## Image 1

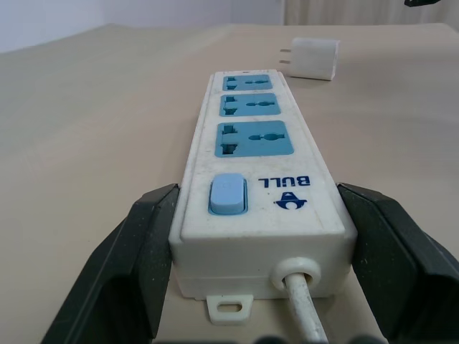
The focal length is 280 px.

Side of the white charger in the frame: right.
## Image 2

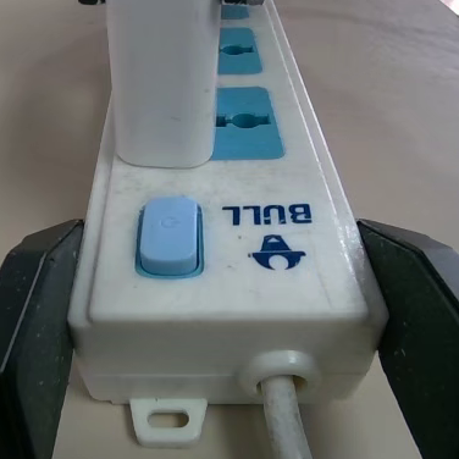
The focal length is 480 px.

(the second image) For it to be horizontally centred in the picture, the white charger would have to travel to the right.
